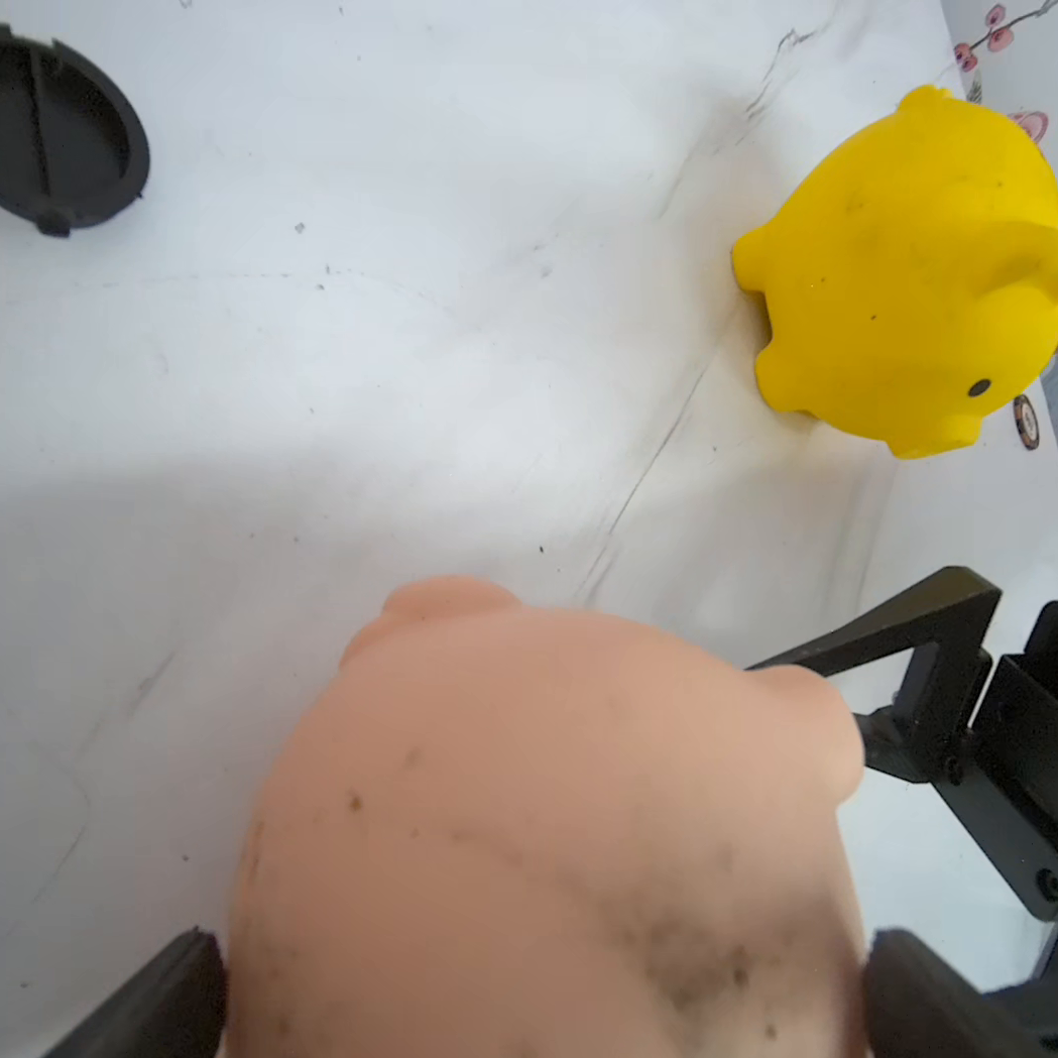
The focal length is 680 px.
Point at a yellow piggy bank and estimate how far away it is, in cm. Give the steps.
Location: (921, 274)
Edges: (818, 168), (1003, 404)
Size in the image = sqrt((1003 - 818)^2 + (404 - 168)^2) = 300 px
Real size ≈ 10.5 cm
Depth = focal length * real size / size in the image = 680 * 10.5 / 300 = 23.8 cm
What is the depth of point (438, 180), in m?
0.19
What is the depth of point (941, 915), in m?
0.32
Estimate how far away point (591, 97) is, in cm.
24.4
